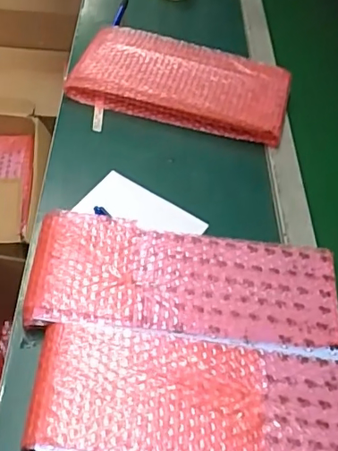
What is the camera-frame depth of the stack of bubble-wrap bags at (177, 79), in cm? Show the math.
Edges: (80, 60), (286, 108)
True size across the view ≈ 32.7 cm
Size in pixels = √((286 − 80)² + (108 − 60)²) = 212 px
Focal length ≈ 520 px
Distance from the camera = focal length × true size ÷ size in pixels = 520 × 32.7 ÷ 212 = 80.2 cm
